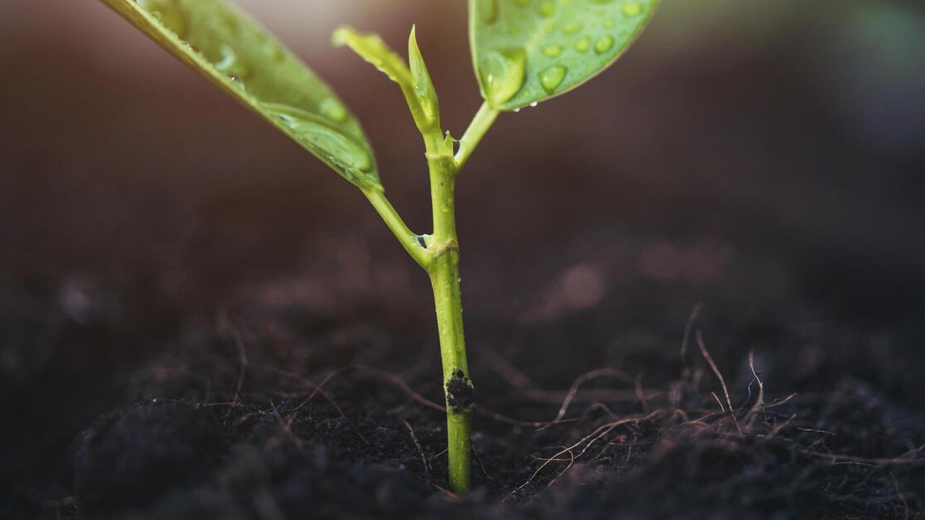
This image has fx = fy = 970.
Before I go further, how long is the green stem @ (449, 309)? Approximately 0.04 m
